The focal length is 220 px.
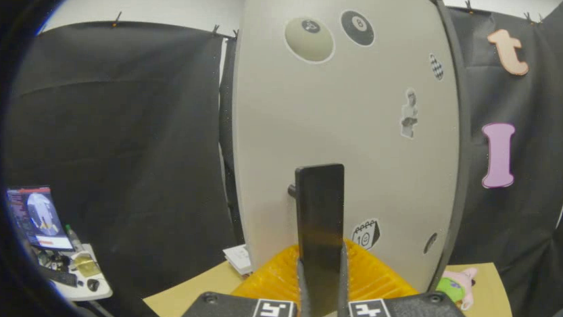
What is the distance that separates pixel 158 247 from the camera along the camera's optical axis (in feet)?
2.96

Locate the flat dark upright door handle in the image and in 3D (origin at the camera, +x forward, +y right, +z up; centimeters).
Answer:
(320, 227), at (12.1, 2.2, -4.6)

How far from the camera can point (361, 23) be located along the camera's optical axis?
0.472 ft

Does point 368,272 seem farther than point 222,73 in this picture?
No

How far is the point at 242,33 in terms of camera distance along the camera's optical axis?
11.8 cm

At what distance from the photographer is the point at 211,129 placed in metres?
1.12

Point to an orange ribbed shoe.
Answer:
(369, 277)

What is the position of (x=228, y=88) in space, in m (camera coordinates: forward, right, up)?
(1.124, -0.301, 0.430)

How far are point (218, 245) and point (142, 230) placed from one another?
44.3 cm

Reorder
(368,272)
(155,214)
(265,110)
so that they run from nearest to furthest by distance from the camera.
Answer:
(368,272) < (265,110) < (155,214)

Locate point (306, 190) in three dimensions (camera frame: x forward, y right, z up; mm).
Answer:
(117, 13, -20)

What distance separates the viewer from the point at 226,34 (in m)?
1.14

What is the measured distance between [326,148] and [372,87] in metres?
0.07

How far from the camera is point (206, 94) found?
3.564ft

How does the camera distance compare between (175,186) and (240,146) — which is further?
(175,186)

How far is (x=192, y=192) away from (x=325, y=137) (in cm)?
105.1

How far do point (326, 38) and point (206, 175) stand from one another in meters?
1.08

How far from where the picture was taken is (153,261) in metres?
0.88

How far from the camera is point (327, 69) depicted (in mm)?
140
